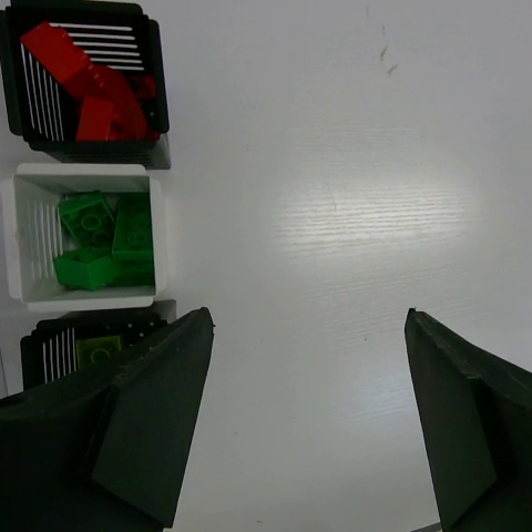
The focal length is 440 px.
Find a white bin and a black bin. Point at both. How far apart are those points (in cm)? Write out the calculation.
White bin: at (36, 235), depth ≈ 27.3 cm
Black bin: at (106, 28), depth ≈ 26.6 cm
Gap in the image plane ≈ 13.7 cm
Depth gap = 27.3 - 26.6 = 0.7 cm
Total distance = sqrt(gap in the image plane^2 + depth gap^2) = sqrt(13.7^2 + 0.7^2) = 13.7 cm
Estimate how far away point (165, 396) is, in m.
0.108
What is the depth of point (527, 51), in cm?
45.5
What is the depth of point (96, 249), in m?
0.324
